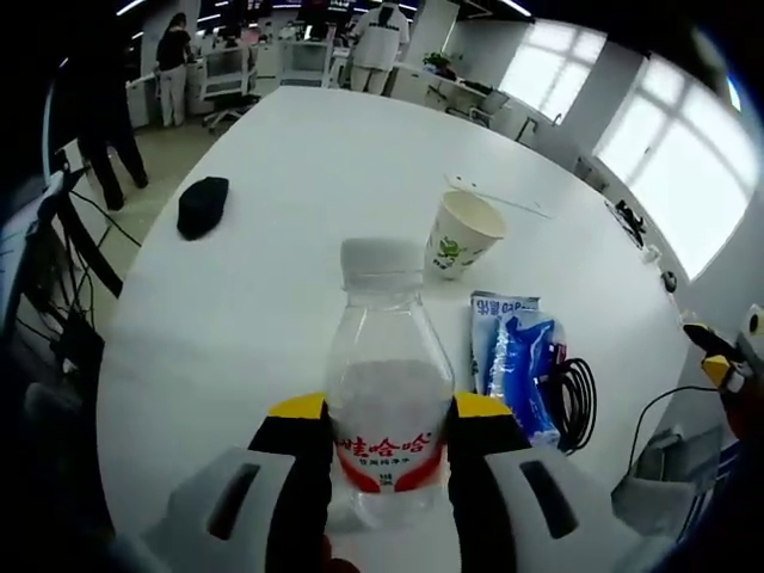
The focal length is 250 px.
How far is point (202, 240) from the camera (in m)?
0.220
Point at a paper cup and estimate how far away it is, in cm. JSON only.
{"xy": [468, 226], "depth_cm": 21.4}
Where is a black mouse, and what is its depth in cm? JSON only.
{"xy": [203, 202], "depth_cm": 21.4}
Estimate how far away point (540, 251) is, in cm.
38.5
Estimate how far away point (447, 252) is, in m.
0.249
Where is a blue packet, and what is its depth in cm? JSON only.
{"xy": [527, 349], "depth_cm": 21.9}
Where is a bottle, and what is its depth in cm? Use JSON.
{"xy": [388, 373], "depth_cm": 8.2}
